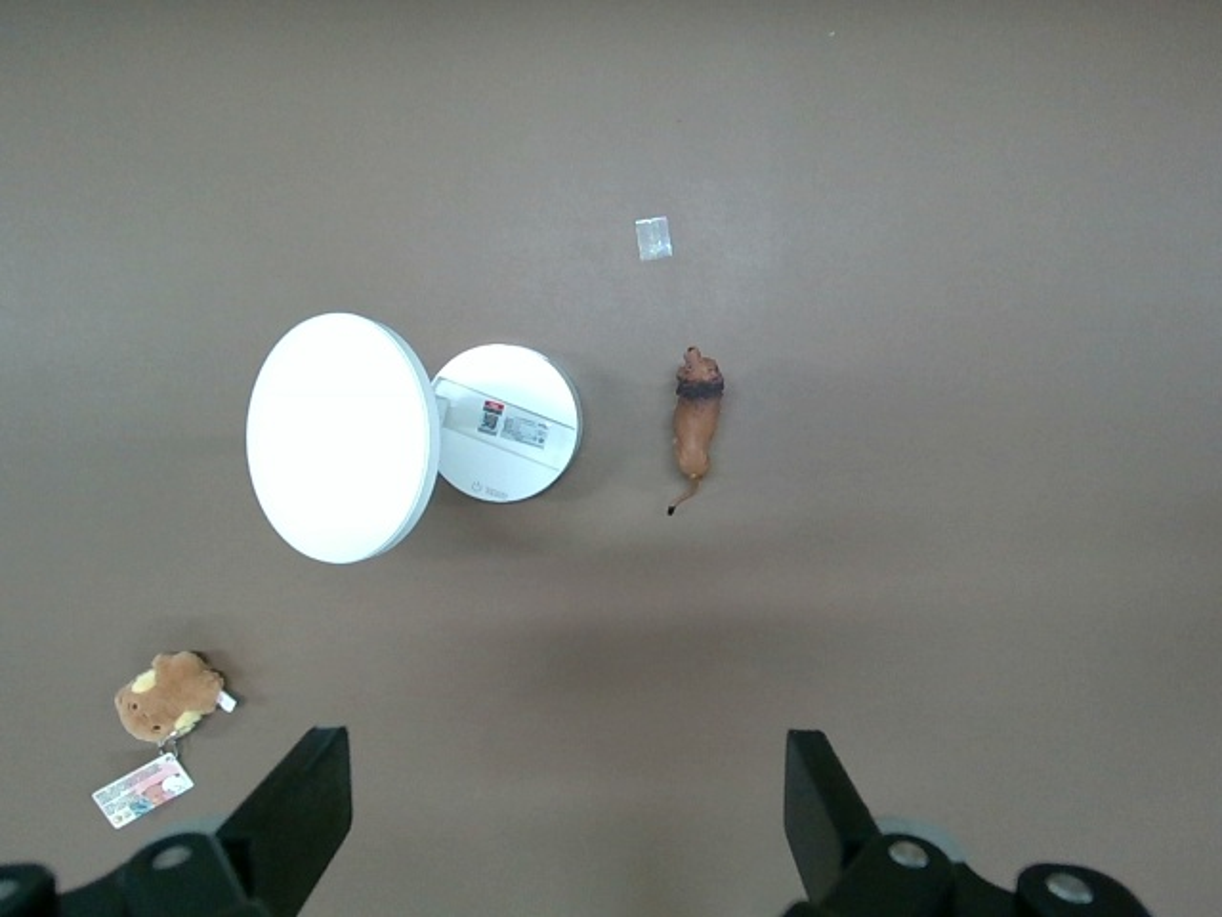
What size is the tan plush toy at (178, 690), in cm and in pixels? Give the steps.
Real size ≈ 7.8 cm
Edge pixels: (123, 722), (213, 671)
Apparent size = sqrt((213 - 123)^2 + (722 - 671)^2) = 103 px
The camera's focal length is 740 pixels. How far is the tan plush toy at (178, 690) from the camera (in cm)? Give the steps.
Distance = focal length * real size / apparent size = 740 * 7.8 / 103 = 56.0 cm
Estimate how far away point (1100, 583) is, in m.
0.569
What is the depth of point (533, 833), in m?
0.621
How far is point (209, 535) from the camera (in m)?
0.603
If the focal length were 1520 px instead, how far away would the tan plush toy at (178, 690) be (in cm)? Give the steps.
Distance = focal length * real size / apparent size = 1520 * 7.8 / 103 = 115.1 cm
